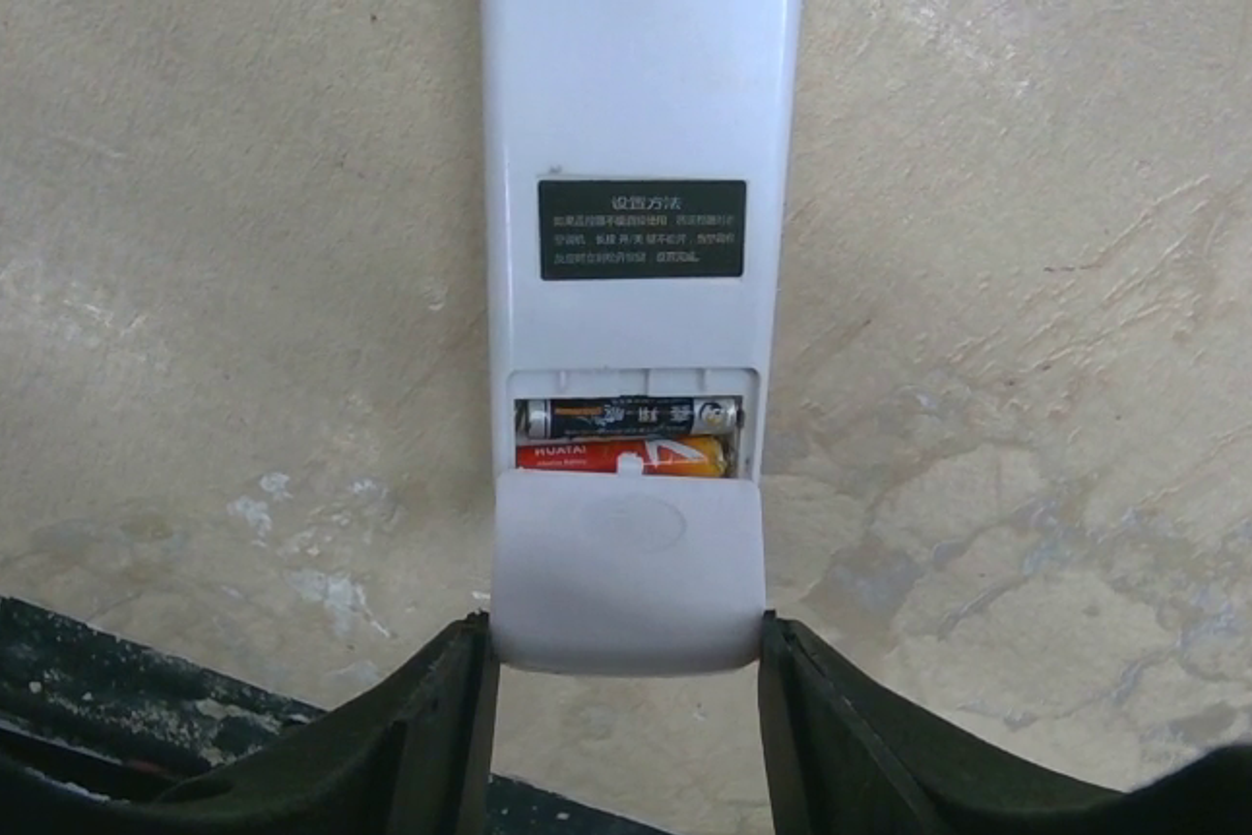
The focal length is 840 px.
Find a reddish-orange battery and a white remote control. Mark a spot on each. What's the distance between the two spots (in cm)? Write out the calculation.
Reddish-orange battery: at (609, 454), depth: about 16.7 cm
White remote control: at (636, 117), depth: about 14.2 cm
Offset in the image plane: about 5.7 cm
Depth offset = 16.7 - 14.2 = 2.5 cm
Distance = sqrt(offset in the image plane^2 + depth offset^2) = sqrt(5.7^2 + 2.5^2) = 6.2 cm
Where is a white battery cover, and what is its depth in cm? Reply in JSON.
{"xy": [634, 574], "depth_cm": 14.6}
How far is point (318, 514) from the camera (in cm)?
17.6
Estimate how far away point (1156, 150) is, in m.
0.18
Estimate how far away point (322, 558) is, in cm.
17.9
